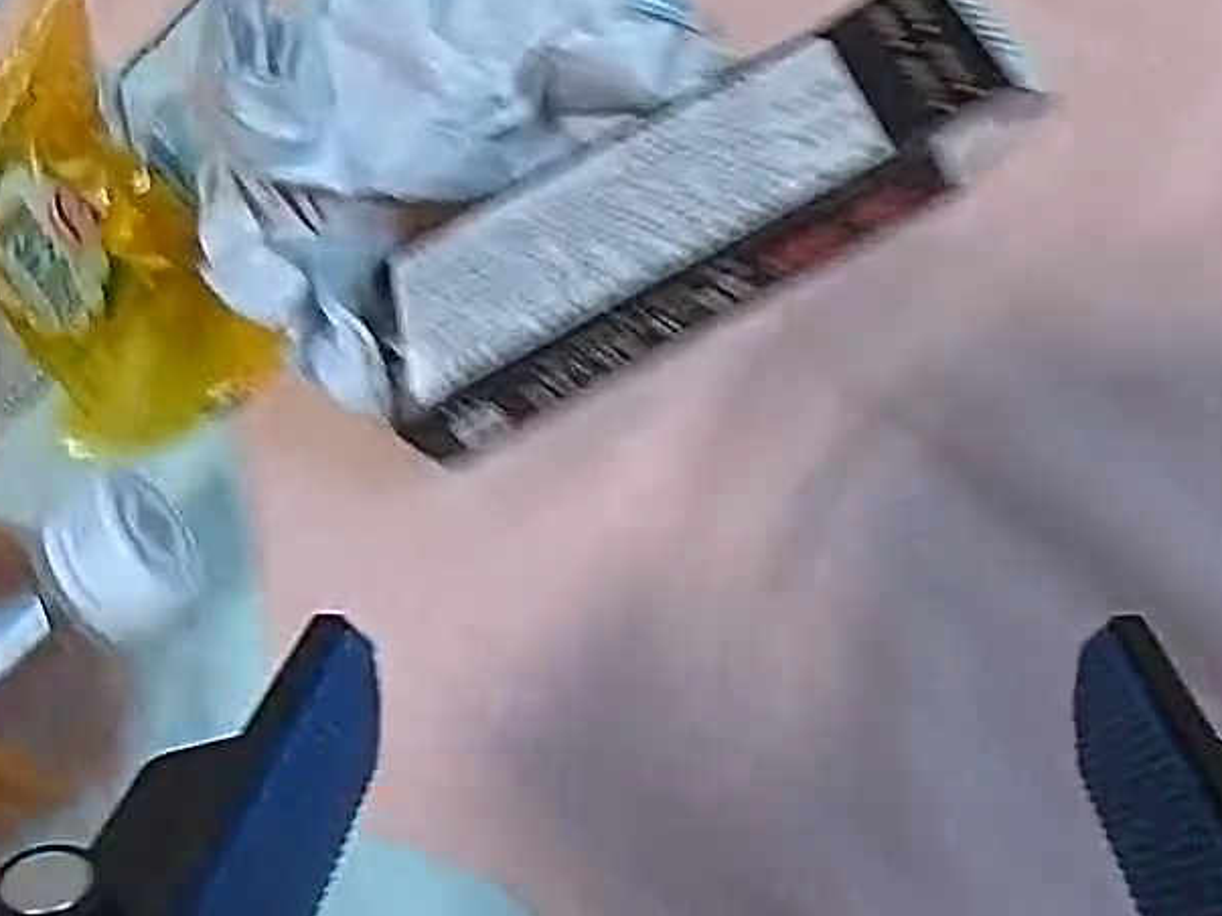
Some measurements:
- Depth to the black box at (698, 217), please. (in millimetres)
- That's 220 mm.
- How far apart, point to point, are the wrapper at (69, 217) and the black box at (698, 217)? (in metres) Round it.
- Straight line: 0.14 m.
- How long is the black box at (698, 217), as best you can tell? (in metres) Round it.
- Looks like 0.13 m.
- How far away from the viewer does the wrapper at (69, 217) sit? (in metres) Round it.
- About 0.24 m.
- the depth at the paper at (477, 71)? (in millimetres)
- The paper at (477, 71) sits about 240 mm away.
